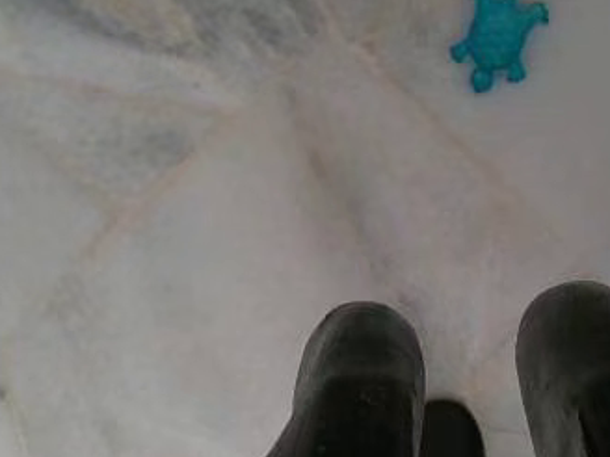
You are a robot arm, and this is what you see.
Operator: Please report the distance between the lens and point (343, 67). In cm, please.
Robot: 66.3 cm.
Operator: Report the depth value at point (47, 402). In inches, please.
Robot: 26.3 in.
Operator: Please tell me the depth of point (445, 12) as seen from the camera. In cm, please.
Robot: 65.5 cm.
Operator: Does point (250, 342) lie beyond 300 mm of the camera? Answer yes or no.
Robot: Yes.
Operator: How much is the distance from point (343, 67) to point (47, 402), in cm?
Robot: 38.0 cm.
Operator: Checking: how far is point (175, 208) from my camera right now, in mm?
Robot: 671 mm.
